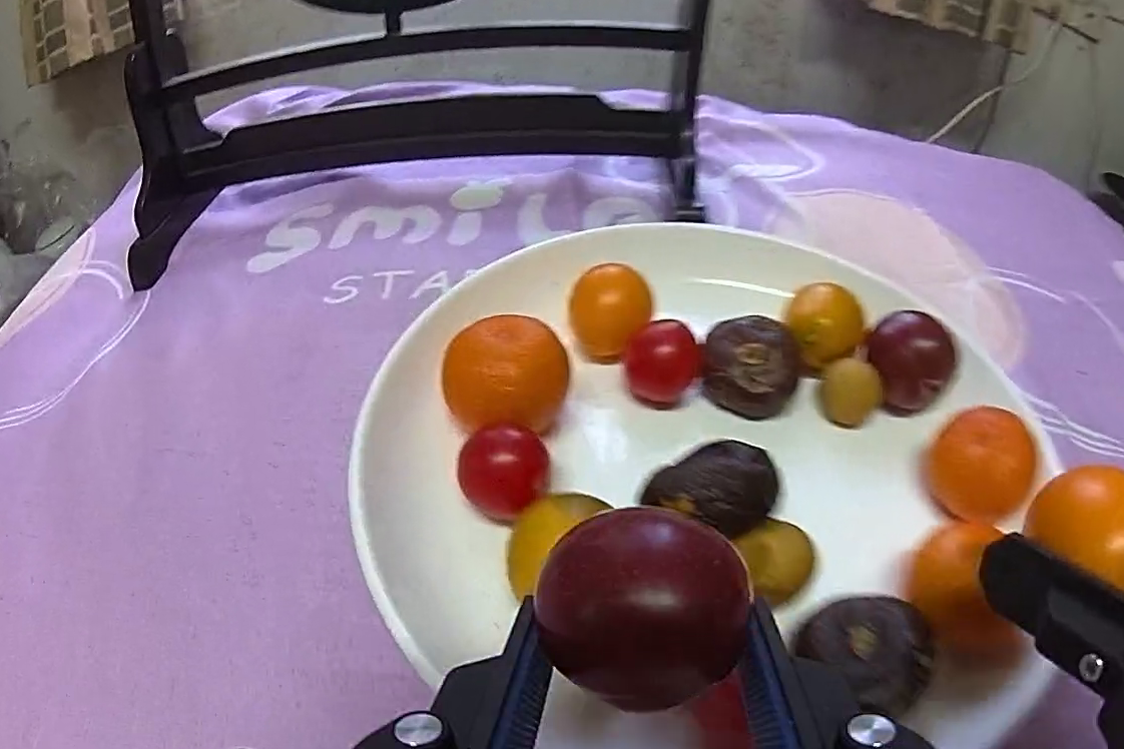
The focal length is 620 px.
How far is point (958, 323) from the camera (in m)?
0.294
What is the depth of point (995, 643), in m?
0.158
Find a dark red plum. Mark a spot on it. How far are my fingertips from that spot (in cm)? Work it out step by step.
Where the fingertips would meet: at (641, 623), depth ≈ 13.1 cm
Dark red plum: at (642, 606), depth ≈ 9.5 cm
Ahead = object depth - fingertip depth = 9.5 - 13.1 = -3.6 cm
Right of the fingertips ≈ 0.0 cm
Down from the fingertips ≈ -1.2 cm
Straight-line distance = sqrt(ahead^2 + right^2 + down^2) = sqrt((-3.6)^2 + 0.0^2 + (-1.2)^2) = 3.8 cm
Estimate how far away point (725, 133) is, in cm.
41.3
